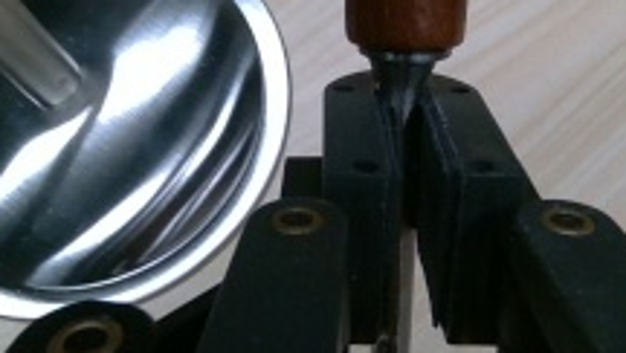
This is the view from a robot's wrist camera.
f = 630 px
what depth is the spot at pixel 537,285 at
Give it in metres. 0.069
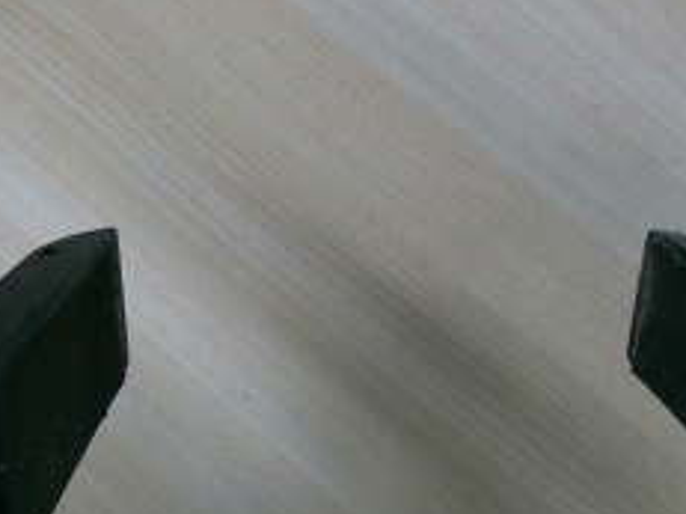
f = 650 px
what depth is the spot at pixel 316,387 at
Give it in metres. 0.146
